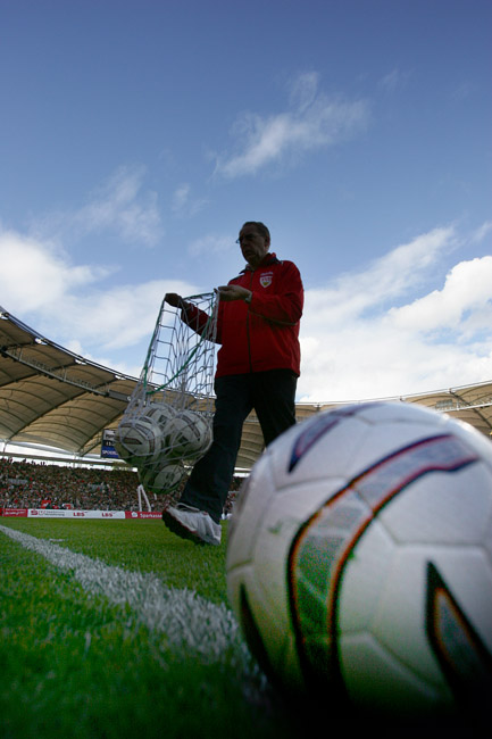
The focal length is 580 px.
Depth check: is the spot at (269, 530) in front of the zipper on jacket at (249, 325) from the camera's point of view? -> Yes
Tell me the distance from the viewpoint to the red jacket at (261, 321). Answer in a sentence. -> The z-distance from the camera to the red jacket at (261, 321) is 9.7 ft.
What's the camera depth reading for the white sneaker at (192, 524)? Answer in a sentence. -> The image puts the white sneaker at (192, 524) at a depth of 9.0 ft.
